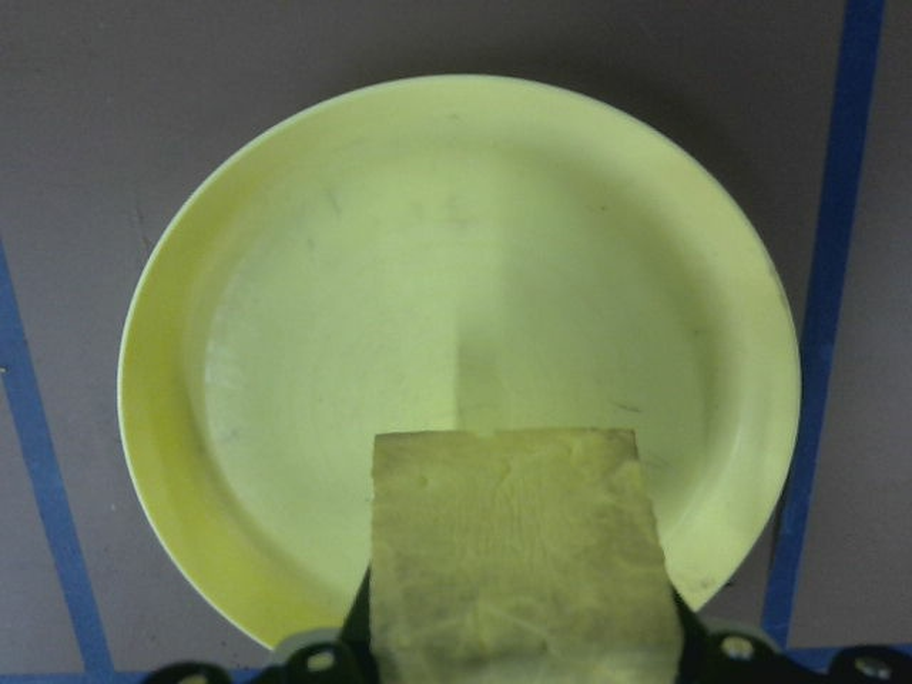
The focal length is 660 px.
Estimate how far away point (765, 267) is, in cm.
17.0
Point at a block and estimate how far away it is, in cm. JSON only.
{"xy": [519, 557], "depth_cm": 12.5}
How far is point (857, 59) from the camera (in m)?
0.168
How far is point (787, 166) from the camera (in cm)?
17.7
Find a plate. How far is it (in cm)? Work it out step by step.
Location: (285, 358)
Edge pixels: (118, 384), (791, 321)
Apparent size = √((791 − 118)² + (384 − 321)²) = 676 px
Actual size ≈ 18.1 cm
Depth = focal length × actual size ÷ apparent size = 660 × 18.1 ÷ 676 = 17.7 cm
